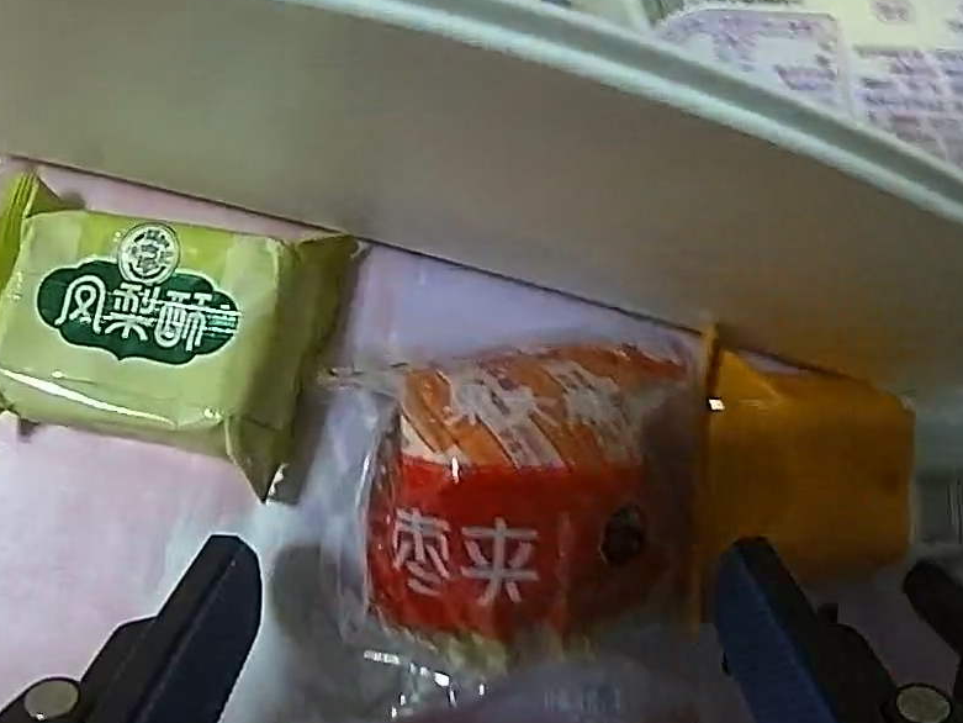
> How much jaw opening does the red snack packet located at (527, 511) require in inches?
My estimate is 2.0 inches.
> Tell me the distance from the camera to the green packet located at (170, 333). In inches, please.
4.6 inches from the camera.
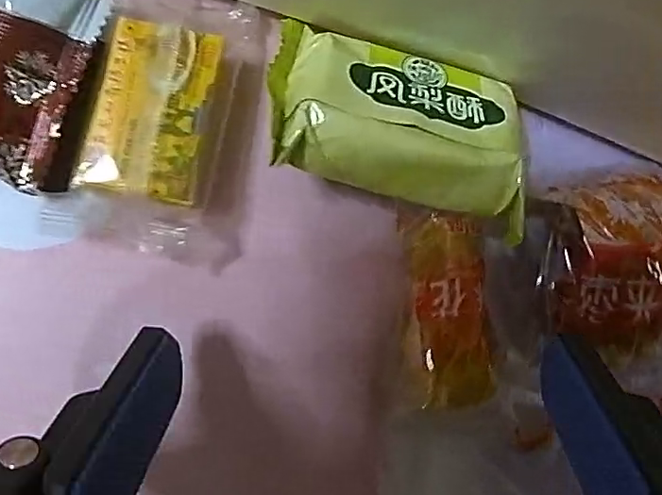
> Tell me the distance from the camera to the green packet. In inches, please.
4.8 inches from the camera.
